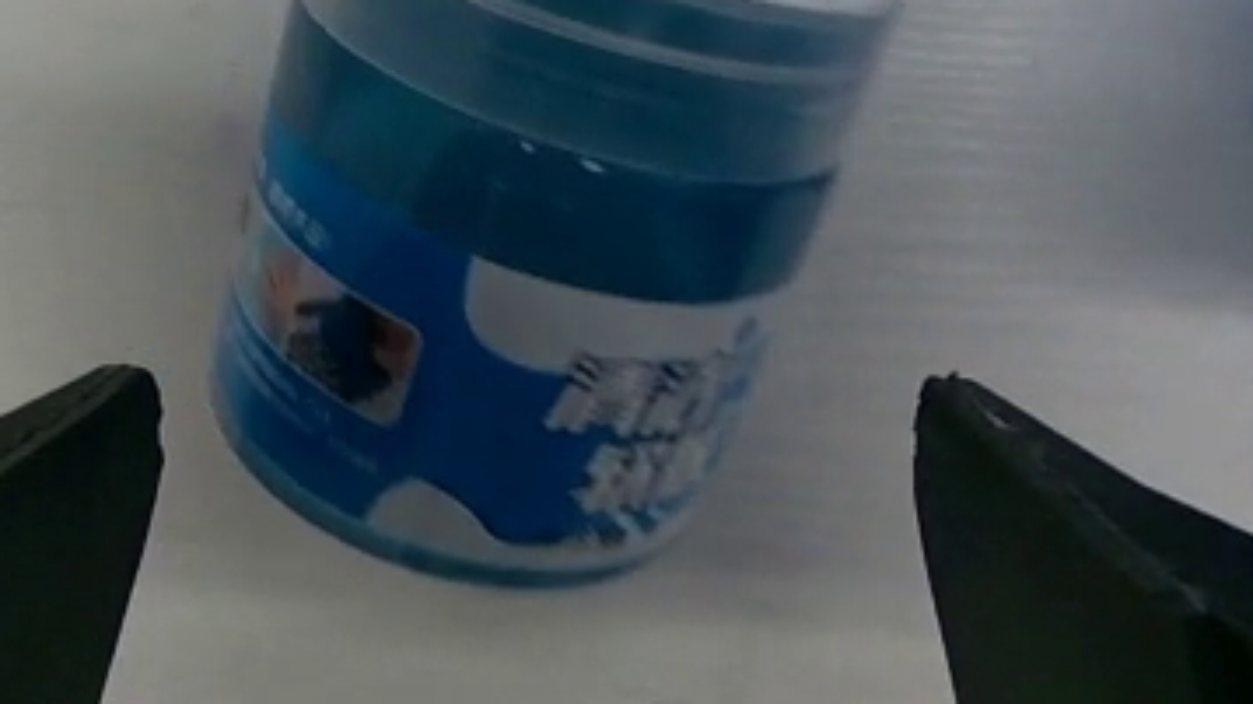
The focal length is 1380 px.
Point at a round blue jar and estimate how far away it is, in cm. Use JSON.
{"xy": [572, 78], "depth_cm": 12.5}
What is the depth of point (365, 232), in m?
0.136
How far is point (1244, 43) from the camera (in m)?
0.184
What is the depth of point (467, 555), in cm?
14.8
